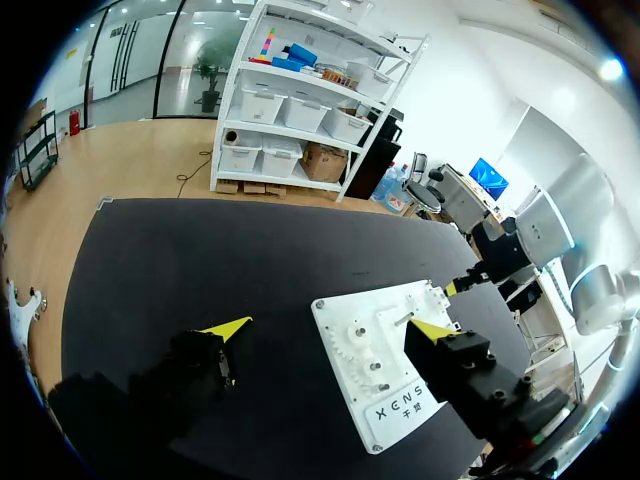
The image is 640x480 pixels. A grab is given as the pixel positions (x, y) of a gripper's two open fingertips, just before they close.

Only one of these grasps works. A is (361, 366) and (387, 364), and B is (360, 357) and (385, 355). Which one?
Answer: A

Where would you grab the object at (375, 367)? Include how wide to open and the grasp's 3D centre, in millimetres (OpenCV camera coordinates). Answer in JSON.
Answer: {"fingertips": [[361, 369], [387, 362]], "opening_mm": 48, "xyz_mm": [65, 172, 259]}

